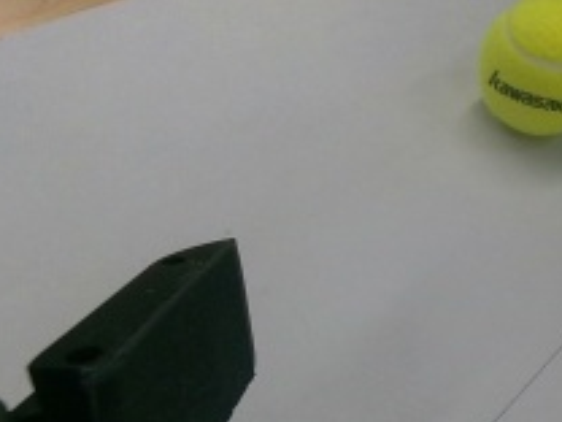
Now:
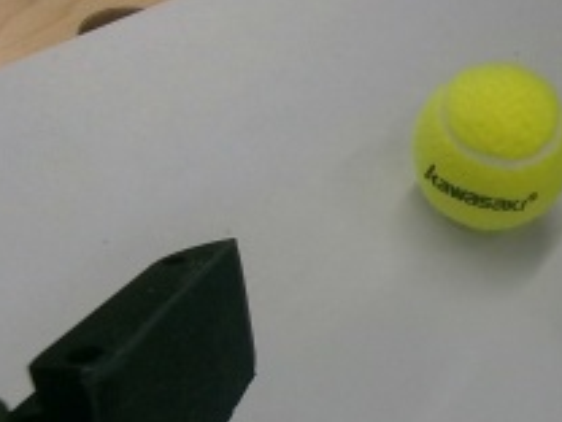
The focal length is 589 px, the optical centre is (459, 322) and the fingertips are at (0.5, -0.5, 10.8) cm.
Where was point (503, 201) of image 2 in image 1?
[553, 101]
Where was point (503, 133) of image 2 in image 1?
[556, 41]
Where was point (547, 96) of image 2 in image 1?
out of view
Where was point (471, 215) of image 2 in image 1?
[525, 117]
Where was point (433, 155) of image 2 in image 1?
[497, 62]
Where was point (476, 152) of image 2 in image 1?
[534, 57]
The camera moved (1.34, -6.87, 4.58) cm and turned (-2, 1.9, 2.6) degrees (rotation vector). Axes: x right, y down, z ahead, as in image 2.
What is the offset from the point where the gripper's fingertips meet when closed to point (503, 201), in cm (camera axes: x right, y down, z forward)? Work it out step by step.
Match in image 1: (553, 101)
Lens distortion: small
Corrected for the turn = (553, 101) rotated by (2, -1.9, -2.6) degrees = (524, 75)
Shift in y = 75 - 201 = -126 px
Pixels from centre = 75 - 322 = -247 px
Depth = (focal length · move down - pixels from centre · move ahead) / shift = (589 · (-6.87) - (-247) · 4.58) / (-126) = (-4046.43 - (-1131.26)) / (-126) = -2915.17 / (-126) = 23.1 cm
Right of the camera = (x - centre x) · depth / focal length = (503 - 459) · 23.1 / 589 = 1.7 cm
Down from the camera = (y - centre y) · depth / focal length = (201 - 322) · 23.1 / 589 = -4.7 cm
From the fingertips = (right, down, depth) - fingertips = (1.7, -4.7, 23.1) - (0.5, -0.5, 10.8) = (1.2, -4.2, 12.3) cm
Between the fingers? no
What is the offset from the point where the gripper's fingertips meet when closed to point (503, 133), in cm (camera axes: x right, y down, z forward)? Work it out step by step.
Match in image 1: (556, 41)
Lens distortion: small
Corrected for the turn = (556, 41) rotated by (2, -1.9, -2.6) degrees = (524, 13)
Shift in y = 13 - 133 = -120 px
Pixels from centre = 13 - 322 = -309 px
Depth = (focal length · move down - pixels from centre · move ahead) / shift = (589 · (-6.87) - (-309) · 4.58) / (-120) = (-4046.43 - (-1415.22)) / (-120) = -2631.21 / (-120) = 21.9 cm
Right of the camera = (x - centre x) · depth / focal length = (503 - 459) · 21.9 / 589 = 1.6 cm
Down from the camera = (y - centre y) · depth / focal length = (133 - 322) · 21.9 / 589 = -7.0 cm
From the fingertips = (right, down, depth) - fingertips = (1.6, -7.0, 21.9) - (0.5, -0.5, 10.8) = (1.1, -6.5, 11.1) cm
Between the fingers? no
